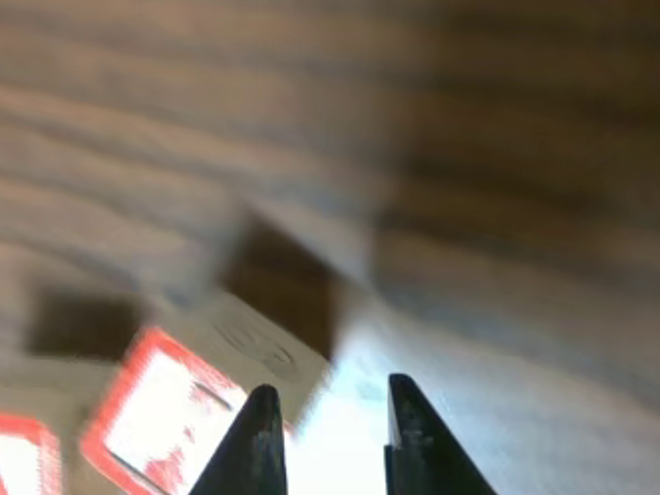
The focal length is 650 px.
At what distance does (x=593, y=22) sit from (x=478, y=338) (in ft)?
0.20

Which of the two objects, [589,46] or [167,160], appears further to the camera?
[167,160]

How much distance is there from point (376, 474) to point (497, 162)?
0.07 metres

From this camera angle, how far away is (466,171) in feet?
0.40

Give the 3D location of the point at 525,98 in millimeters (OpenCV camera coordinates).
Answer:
(36, -28, 119)

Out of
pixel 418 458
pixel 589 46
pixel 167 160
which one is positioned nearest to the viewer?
pixel 418 458

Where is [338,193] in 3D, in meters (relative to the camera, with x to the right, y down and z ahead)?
(0.002, -0.011, 0.129)

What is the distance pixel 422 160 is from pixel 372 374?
45 millimetres

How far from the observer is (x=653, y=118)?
0.377 ft

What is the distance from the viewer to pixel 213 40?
0.423ft

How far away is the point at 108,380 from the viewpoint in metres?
0.14

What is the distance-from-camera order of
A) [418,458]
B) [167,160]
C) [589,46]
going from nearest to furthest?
[418,458]
[589,46]
[167,160]

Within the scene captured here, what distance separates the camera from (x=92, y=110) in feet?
0.45

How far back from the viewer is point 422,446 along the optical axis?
0.07 m

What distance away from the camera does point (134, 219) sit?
139 mm

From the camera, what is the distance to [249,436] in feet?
0.26

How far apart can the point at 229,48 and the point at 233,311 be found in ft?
0.18

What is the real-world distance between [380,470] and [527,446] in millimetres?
30

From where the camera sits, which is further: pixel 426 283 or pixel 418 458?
pixel 426 283

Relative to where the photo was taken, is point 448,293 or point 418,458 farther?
point 448,293

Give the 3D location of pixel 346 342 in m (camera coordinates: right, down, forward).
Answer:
(0.003, 0.019, 0.134)

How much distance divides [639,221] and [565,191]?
0.01m

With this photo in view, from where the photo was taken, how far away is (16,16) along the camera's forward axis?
0.14 metres
